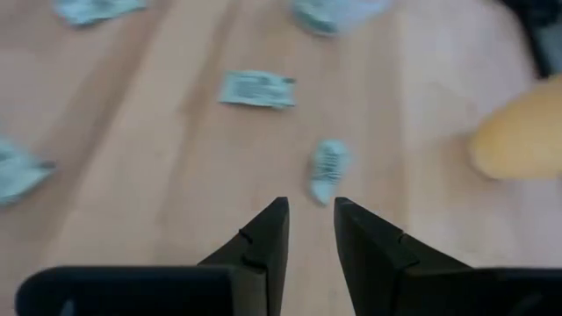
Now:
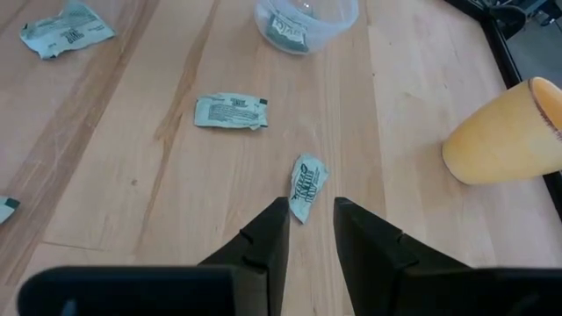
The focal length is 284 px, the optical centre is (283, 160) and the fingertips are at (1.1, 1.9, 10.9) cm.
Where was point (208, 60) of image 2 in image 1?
[235, 36]
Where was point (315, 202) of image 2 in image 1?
[338, 185]
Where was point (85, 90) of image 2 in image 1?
[115, 59]
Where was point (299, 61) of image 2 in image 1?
[326, 42]
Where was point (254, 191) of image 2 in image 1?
[276, 170]
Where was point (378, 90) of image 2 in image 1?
[406, 77]
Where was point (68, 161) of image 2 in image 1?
[98, 129]
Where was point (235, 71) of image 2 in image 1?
[262, 49]
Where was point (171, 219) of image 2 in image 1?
[195, 194]
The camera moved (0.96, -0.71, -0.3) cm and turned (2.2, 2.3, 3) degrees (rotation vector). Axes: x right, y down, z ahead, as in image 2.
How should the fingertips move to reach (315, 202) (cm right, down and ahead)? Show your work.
Match in image 1: (338, 185)
Lens distortion: small
Corrected for the turn = (338, 185) rotated by (-2.2, -2.3, -3) degrees = (328, 193)
Shift in x = 328 − 315 = 13 px
Pixels from centre = 328 − 283 = 45 px
Depth = (focal length × move right − pixels from centre × move ahead) / shift = (284 × 0.96 − 45 × (-0.3)) / 13 = (272.64 − (-13.5)) / 13 = 286.14 / 13 = 22.0 cm
Right of the camera = (x − centre x) × depth / focal length = (315 − 283) × 22.0 / 284 = 2.5 cm
Down from the camera = (y − centre y) × depth / focal length = (202 − 160) × 22.0 / 284 = 3.3 cm
From the fingertips = (right, down, depth) − fingertips = (2.5, 3.3, 22.0) − (1.1, 1.9, 10.9) = (1.4, 1.4, 11.1) cm
Would closing now pinch that exact spot? no
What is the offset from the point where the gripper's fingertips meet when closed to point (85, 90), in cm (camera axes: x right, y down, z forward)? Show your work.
Match in image 1: (115, 59)
Lens distortion: small
Corrected for the turn = (115, 59) rotated by (-2.2, -2.3, -3) degrees = (97, 78)
Shift in x = 97 − 85 = 12 px
Pixels from centre = 97 − 283 = -186 px
Depth = (focal length × move right − pixels from centre × move ahead) / shift = (284 × 0.96 − (-186) × (-0.3)) / 12 = (272.64 − 55.8) / 12 = 216.84 / 12 = 18.1 cm
Right of the camera ≈ -12.8 cm
Down from the camera ≈ -4.5 cm
From the fingertips = (right, down, depth) − fingertips = (-12.8, -4.5, 18.1) − (1.1, 1.9, 10.9) = (-13.9, -6.4, 7.2) cm
Would closing now pinch that exact spot? no
